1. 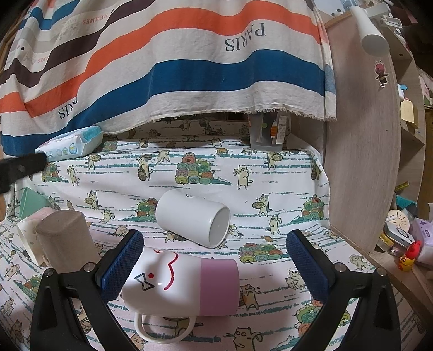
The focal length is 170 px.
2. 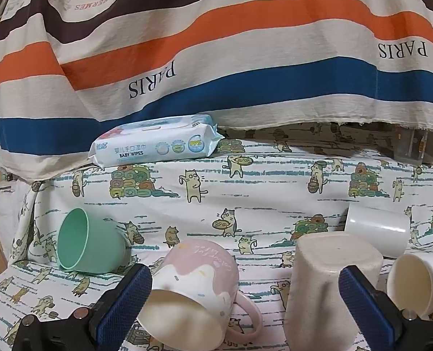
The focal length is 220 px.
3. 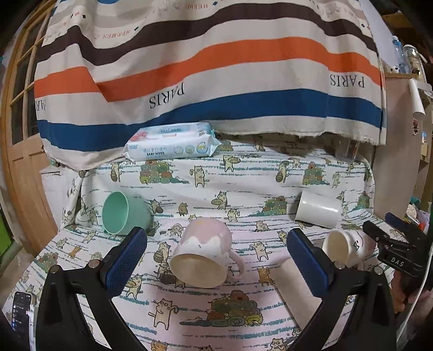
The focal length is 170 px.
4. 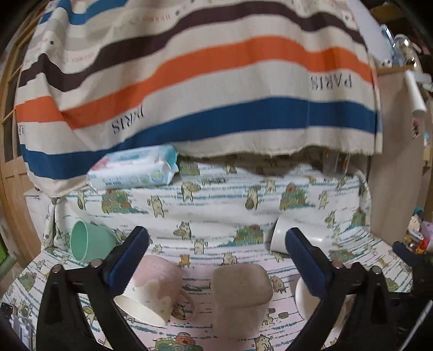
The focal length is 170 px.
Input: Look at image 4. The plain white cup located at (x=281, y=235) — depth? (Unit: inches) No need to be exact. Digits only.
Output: 12
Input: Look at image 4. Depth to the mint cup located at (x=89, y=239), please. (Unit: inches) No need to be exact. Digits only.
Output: 10
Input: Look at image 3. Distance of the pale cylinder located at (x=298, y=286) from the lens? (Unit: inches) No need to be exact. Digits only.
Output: 8
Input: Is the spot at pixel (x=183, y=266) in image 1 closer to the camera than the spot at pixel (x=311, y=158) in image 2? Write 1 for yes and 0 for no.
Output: 1
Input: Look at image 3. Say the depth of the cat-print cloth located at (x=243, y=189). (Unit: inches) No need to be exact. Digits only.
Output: 15
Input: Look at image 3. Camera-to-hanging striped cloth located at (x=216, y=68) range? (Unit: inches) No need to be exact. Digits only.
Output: 13
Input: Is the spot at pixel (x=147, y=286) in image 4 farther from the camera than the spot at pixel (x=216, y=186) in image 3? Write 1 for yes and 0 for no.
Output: 0
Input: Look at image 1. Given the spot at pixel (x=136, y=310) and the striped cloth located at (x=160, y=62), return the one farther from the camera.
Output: striped cloth located at (x=160, y=62)
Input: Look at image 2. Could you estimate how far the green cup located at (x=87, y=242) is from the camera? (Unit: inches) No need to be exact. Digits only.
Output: 10
